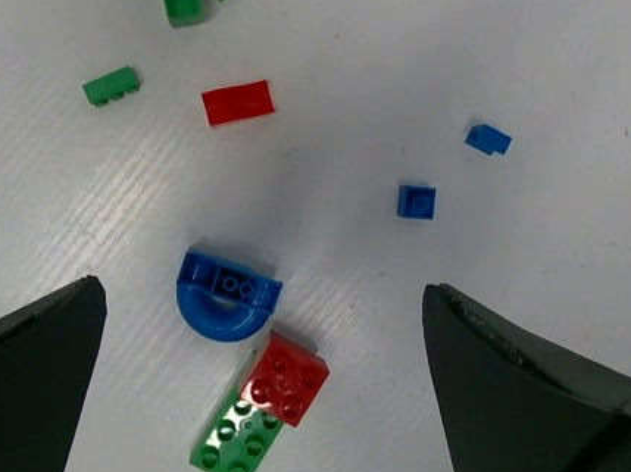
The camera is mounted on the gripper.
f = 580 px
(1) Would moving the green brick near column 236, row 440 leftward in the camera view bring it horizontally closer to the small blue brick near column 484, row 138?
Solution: No
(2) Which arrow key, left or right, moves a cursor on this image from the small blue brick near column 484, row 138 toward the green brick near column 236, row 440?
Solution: Left
